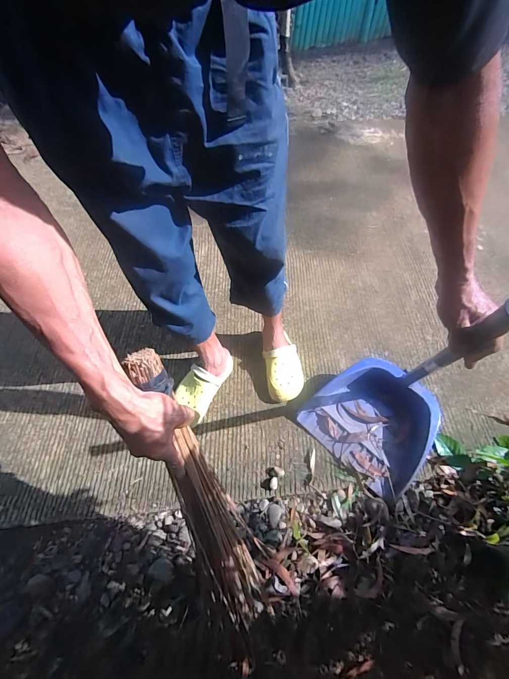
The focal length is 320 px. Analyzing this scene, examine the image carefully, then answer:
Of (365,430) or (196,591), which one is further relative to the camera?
(365,430)

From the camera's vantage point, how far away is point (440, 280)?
45.9 cm

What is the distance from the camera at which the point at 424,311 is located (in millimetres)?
1160

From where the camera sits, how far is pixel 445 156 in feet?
1.09

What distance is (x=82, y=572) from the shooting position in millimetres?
720

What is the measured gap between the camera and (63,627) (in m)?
0.68

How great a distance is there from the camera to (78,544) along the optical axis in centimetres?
74.2

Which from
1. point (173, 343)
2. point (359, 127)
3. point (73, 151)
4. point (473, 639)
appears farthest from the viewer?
point (359, 127)

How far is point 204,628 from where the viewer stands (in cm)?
63.3

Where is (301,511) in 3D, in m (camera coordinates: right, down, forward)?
(0.114, 0.412, 0.779)

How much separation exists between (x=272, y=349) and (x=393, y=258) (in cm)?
71.1

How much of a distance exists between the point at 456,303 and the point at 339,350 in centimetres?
58.8

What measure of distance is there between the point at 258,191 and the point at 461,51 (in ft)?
1.10

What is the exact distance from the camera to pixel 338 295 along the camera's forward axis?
1.18 meters

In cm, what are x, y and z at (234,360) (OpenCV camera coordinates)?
(-6.1, 6.6, 99.5)

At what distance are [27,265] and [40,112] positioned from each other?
0.769 ft

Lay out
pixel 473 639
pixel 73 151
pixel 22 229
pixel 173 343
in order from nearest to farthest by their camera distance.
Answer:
pixel 22 229 < pixel 73 151 < pixel 473 639 < pixel 173 343

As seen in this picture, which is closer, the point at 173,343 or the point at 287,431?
the point at 287,431

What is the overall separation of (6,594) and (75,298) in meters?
0.78

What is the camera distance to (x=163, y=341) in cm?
104.3

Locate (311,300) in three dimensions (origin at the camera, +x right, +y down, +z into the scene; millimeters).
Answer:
(203, -138, 1160)

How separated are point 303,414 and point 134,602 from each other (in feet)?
1.87

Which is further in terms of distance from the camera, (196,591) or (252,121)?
(196,591)
